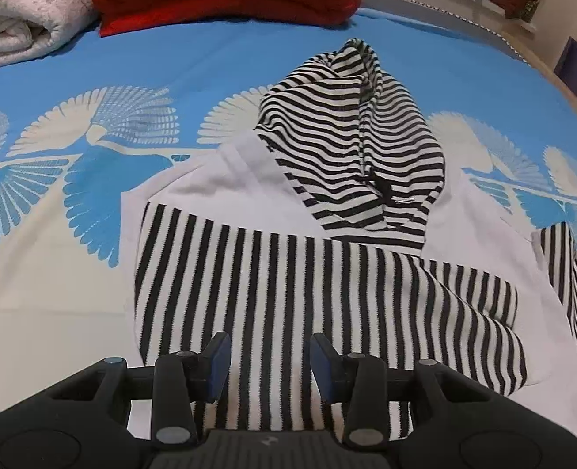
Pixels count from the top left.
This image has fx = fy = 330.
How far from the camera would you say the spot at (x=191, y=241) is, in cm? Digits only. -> 28
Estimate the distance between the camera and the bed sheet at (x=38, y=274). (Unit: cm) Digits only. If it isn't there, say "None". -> 25
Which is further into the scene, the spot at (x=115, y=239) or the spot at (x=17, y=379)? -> spot at (x=115, y=239)
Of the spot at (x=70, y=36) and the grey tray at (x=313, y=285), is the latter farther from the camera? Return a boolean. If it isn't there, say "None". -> None
